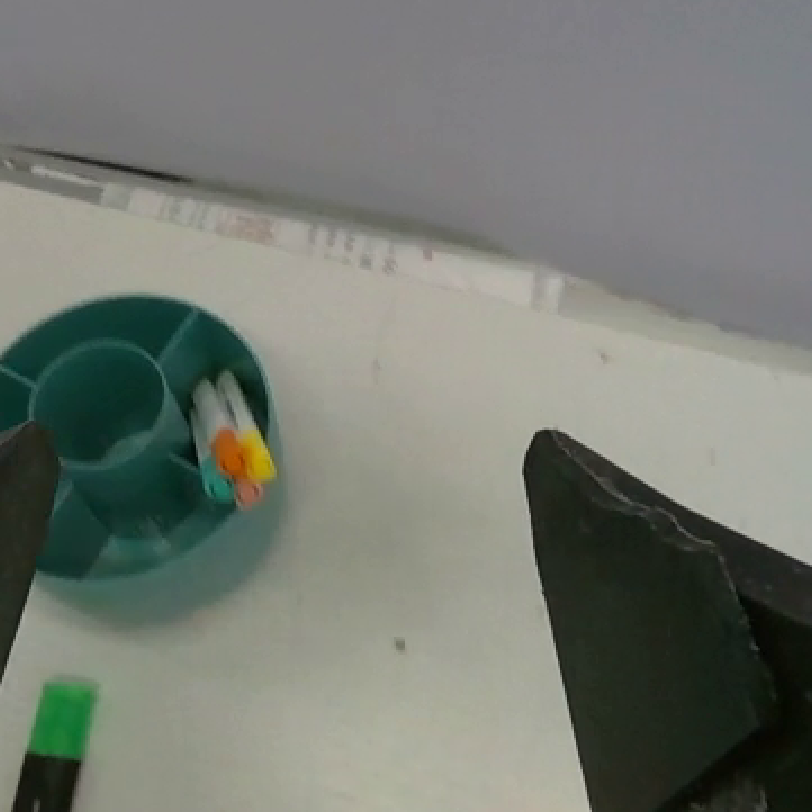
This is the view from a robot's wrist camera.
Would you mind estimating how wide the green cap @ 66,700 is? [cm] Return JSON.
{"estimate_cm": 2.6}
